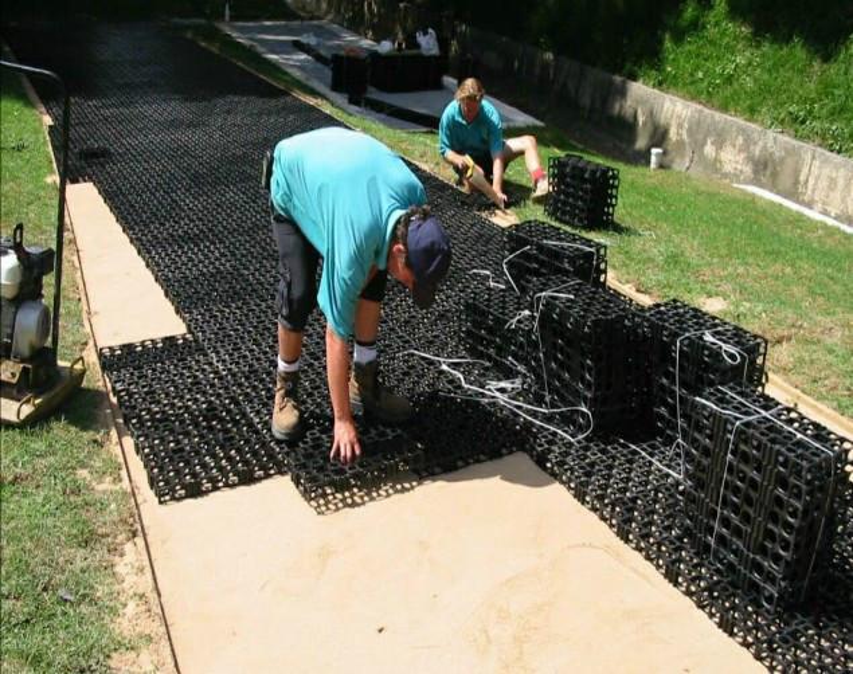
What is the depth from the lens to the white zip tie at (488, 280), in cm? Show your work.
Edges: (474, 268), (504, 289)
Real span across the view ≈ 23.1 cm
Apparent span = √((504 - 474)² + (289 - 268)²) = 37 px
Focal length ≈ 910 px
Depth = focal length × real span / apparent span = 910 × 23.1 / 37 = 568.1 cm
